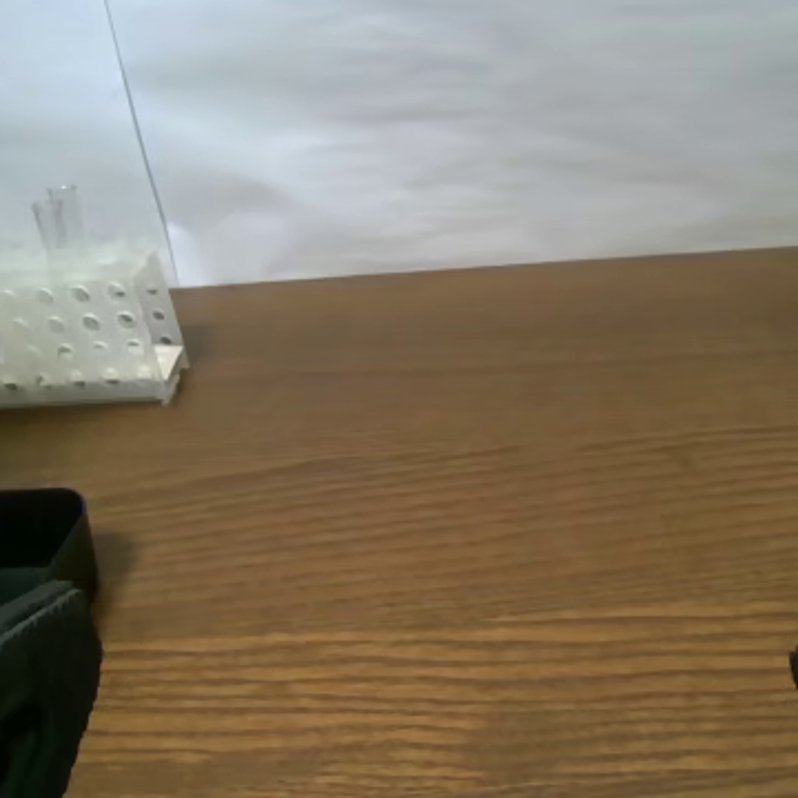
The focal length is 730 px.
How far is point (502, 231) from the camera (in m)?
0.622
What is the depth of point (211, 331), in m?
0.561
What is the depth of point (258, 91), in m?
0.550
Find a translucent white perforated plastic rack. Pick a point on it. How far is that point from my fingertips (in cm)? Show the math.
Where the fingertips would meet: at (446, 629), depth ~ 9.9 cm
Translucent white perforated plastic rack: at (12, 331), depth ~ 44.5 cm
Ahead = object depth - fingertip depth = 44.5 - 9.9 = 34.6 cm
Right of the fingertips ~ -26.7 cm
Down from the fingertips ~ -7.7 cm
Straight-line distance = sqrt(ahead**2 + right**2 + down**2) = sqrt(34.6**2 + (-26.7)**2 + (-7.7)**2) = 44.4 cm
